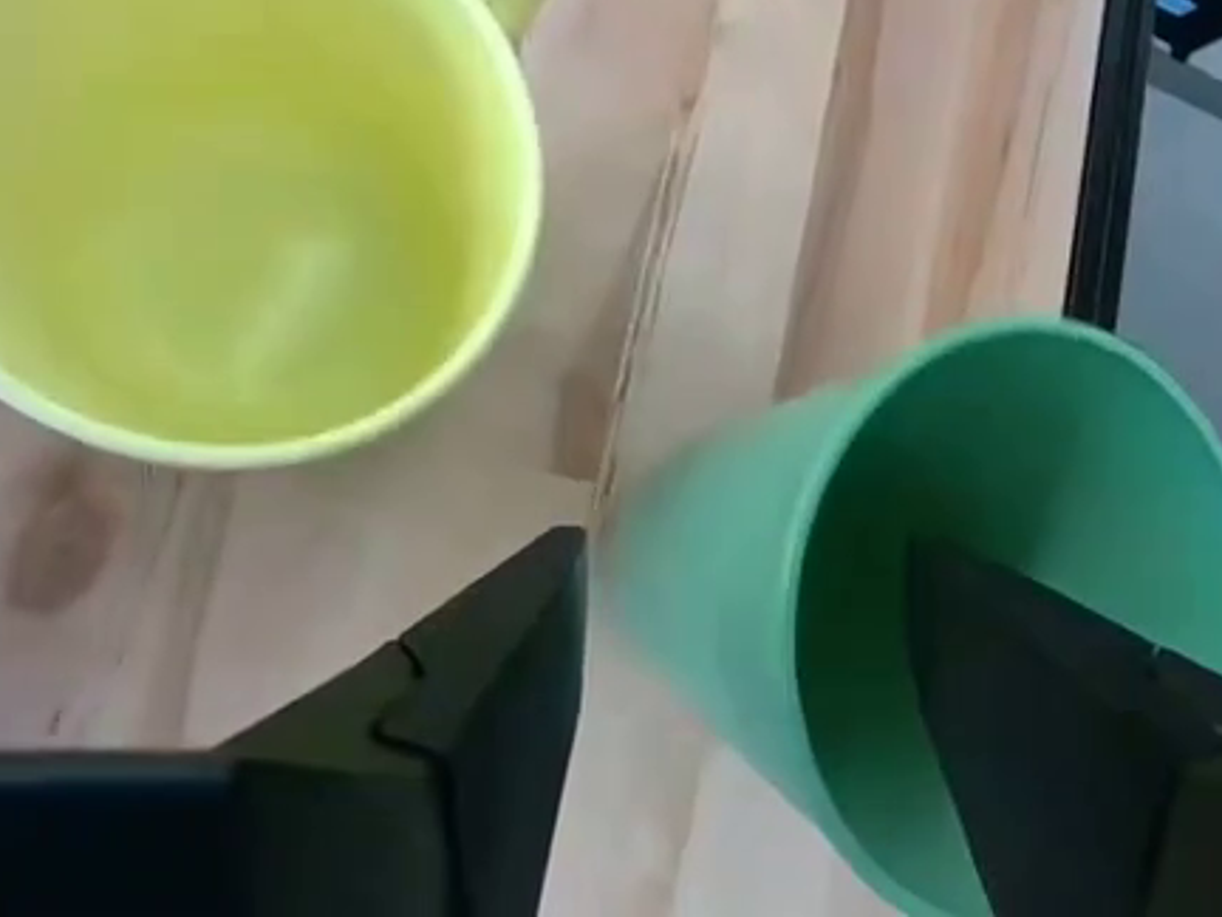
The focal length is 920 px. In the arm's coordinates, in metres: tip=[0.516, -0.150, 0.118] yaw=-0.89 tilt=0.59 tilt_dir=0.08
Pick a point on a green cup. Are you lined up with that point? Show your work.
Green cup: pixel (714, 573)
Spot straight below the gripper: (532, 550)
Offset right in the image: about 0.009 m
Offset up in the image: about -0.001 m
Image right, in the arm's axes = (cos(yaw), sin(yaw)) = (cos(-0.89), sin(-0.89)) = (0.629, -0.777)
Image up, in the arm's axes = (-sin(yaw), cos(yaw)) = (0.777, 0.629)
Move = offset right * image right + offset up * image up = 0.009 * (0.629, -0.777) + (-0.001) * (0.777, 0.629) = (0.005, -0.008) m
Goal = tip + move = (0.516, -0.150) + (0.005, -0.008) = (0.521, -0.158) m
Distance to move = sqrt(0.005^2 + (-0.008)^2) = 0.009 m
Lined up (within 0.02 m)? 0.009 < 0.02, so yes
